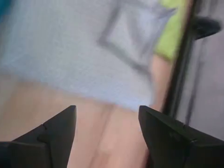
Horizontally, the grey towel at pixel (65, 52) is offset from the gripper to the left.
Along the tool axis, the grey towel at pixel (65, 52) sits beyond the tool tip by 8.5 cm.
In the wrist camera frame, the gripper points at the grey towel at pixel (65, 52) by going up.
